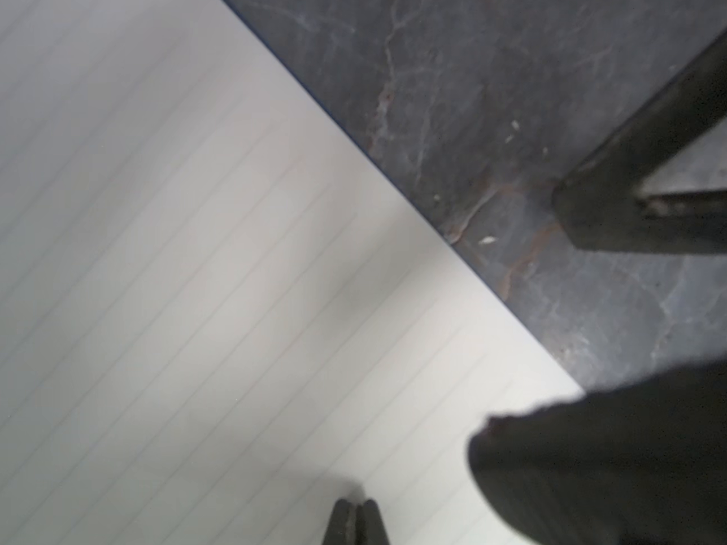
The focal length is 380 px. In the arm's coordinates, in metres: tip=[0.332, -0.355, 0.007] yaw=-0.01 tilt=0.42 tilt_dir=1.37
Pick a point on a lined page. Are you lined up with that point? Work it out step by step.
Lined page: pixel (155, 332)
Going straight down, the gripper lands at: (356, 503)
Offset right in the picture: about -0.048 m
Offset up in the picture: about 0.044 m
Picture right, in the arm's axes = (cos(yaw), sin(yaw)) = (cos(-0.01), sin(-0.01)) = (1.000, -0.010)
Picture up, in the arm's axes = (-sin(yaw), cos(yaw)) = (0.010, 1.000)
Move = offset right * picture right + offset up * picture up = -0.048 * (1.000, -0.010) + 0.044 * (0.010, 1.000) = (-0.048, 0.044) m
Target = tip + move = (0.332, -0.355) + (-0.048, 0.044) = (0.284, -0.311) m
Distance to move = sqrt((-0.048)^2 + 0.044^2) = 0.065 m
Lined up (within 0.02 m)? 0.065 >= 0.02, so no
